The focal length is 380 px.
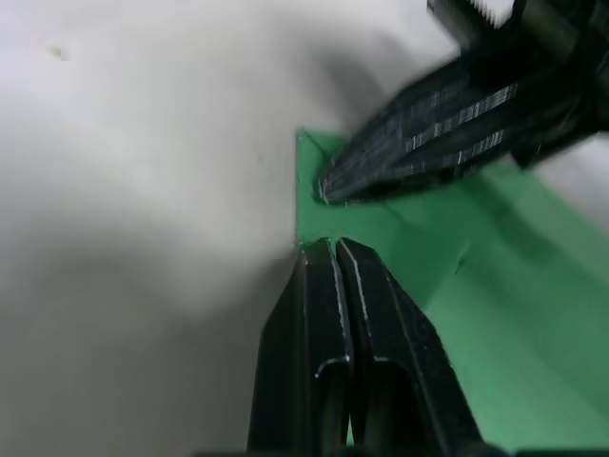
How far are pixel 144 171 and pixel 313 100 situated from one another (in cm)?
7.1

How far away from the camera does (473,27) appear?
4.66 inches

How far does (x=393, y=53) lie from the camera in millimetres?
180

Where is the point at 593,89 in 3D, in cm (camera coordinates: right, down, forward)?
(7.7, -3.7, 9.9)

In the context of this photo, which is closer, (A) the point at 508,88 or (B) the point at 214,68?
(A) the point at 508,88

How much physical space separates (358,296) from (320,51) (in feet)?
0.436

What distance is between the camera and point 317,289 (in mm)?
68

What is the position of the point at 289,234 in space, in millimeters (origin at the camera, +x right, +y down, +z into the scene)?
(-5, 2, 115)

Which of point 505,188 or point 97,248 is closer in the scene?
point 97,248

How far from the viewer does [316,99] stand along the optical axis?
14.9 centimetres

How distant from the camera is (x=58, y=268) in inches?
3.74

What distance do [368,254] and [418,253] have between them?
0.041m

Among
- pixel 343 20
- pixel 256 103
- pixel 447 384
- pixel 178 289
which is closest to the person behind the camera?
pixel 447 384

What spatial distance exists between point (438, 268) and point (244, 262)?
0.194 ft

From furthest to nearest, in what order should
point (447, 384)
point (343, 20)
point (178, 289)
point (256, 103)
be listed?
point (343, 20)
point (256, 103)
point (178, 289)
point (447, 384)

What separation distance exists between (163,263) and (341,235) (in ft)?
0.174

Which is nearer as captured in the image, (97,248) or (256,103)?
(97,248)

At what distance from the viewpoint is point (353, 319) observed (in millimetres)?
65

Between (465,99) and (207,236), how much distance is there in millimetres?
85

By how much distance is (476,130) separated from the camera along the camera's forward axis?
10.6 centimetres

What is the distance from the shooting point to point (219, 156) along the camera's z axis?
0.123 metres

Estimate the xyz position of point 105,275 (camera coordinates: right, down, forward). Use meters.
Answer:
(-0.052, 0.012, 0.097)

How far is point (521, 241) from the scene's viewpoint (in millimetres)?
133
